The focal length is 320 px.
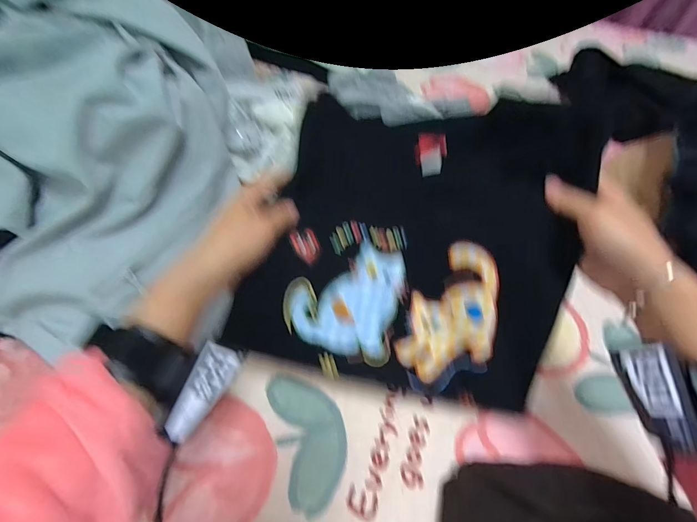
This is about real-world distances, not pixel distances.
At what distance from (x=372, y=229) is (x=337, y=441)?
23.3 centimetres

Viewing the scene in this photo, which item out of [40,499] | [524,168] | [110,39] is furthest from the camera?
[110,39]

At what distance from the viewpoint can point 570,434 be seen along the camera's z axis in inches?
13.84

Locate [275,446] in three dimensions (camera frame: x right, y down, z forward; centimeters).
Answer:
(-7.8, 19.8, 34.4)

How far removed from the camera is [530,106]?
312mm

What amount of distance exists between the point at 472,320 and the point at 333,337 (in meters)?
0.141

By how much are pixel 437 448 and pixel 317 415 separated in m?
0.134

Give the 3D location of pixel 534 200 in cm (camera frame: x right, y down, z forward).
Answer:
(18.8, -6.1, 32.8)

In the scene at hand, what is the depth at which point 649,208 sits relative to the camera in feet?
1.556

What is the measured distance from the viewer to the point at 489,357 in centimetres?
32.6

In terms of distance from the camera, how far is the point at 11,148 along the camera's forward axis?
347 mm

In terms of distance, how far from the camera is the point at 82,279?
0.349 metres

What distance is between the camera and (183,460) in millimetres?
331

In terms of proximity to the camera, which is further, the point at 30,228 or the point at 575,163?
the point at 30,228

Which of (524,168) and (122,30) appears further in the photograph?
(122,30)

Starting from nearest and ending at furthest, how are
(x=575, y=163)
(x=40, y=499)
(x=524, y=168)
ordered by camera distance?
(x=40, y=499), (x=575, y=163), (x=524, y=168)

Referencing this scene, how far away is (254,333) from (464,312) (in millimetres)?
239

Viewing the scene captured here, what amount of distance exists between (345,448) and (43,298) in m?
0.359

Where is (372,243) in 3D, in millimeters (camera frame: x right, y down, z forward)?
(26, -19, 343)

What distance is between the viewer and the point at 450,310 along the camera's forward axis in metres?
0.334

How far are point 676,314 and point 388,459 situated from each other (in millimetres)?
282

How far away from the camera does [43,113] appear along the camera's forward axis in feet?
1.067

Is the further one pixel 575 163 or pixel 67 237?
pixel 67 237
